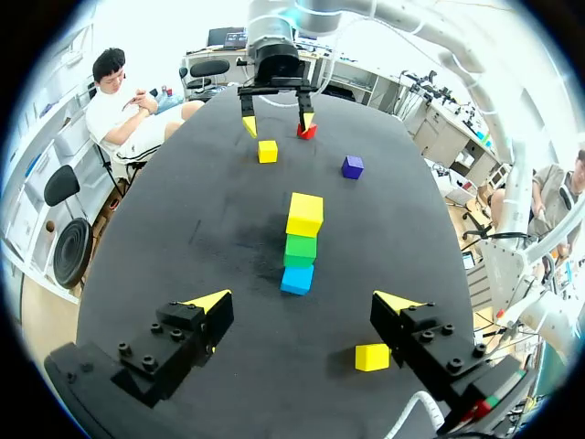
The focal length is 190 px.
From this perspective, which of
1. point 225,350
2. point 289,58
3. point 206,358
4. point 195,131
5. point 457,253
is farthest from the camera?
point 195,131

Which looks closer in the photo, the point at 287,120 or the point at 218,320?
the point at 218,320

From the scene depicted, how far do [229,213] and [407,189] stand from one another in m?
0.356

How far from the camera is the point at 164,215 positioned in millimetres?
241

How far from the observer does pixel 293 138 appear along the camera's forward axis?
1.288 ft

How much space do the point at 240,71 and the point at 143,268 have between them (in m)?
3.081

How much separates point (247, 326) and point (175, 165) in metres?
0.307

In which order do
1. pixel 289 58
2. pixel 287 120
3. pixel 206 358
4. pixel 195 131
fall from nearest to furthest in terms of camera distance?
pixel 206 358
pixel 289 58
pixel 195 131
pixel 287 120

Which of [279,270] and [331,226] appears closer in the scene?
[279,270]

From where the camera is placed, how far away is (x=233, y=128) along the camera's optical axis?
384 millimetres

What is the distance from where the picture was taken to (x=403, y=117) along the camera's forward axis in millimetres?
1978

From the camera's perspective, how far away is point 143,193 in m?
0.253

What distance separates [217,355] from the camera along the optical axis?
0.163m

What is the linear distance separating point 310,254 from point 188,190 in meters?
0.227

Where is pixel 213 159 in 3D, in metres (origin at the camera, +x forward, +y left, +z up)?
(0.320, 0.164, 0.120)

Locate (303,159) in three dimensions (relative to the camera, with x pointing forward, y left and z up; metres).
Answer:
(0.356, -0.003, 0.123)

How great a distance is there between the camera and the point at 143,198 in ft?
0.809

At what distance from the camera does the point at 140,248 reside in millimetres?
204

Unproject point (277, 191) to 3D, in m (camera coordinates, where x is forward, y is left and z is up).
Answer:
(0.301, 0.038, 0.051)

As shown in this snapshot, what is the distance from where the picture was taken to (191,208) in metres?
0.256

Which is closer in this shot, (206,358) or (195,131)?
(206,358)

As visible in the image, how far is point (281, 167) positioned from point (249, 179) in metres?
0.063

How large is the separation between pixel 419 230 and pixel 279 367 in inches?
12.63
